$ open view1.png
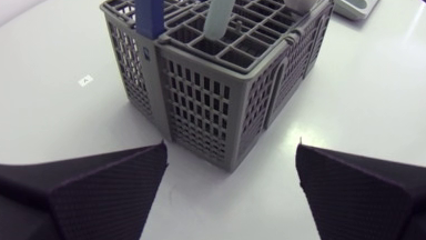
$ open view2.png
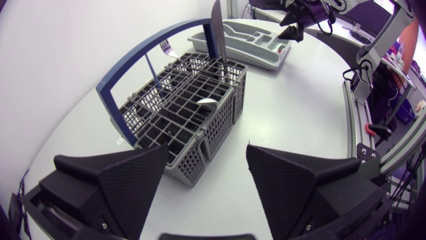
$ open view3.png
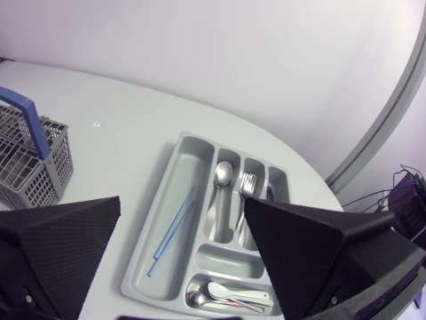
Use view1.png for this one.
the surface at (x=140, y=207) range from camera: 8 centimetres
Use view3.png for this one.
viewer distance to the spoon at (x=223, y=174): 45 centimetres
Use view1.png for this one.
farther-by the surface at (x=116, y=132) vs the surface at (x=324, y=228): 17 centimetres
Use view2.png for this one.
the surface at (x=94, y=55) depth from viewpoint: 48 centimetres
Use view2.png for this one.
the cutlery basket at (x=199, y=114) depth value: 20 centimetres
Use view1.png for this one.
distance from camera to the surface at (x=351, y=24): 40 centimetres
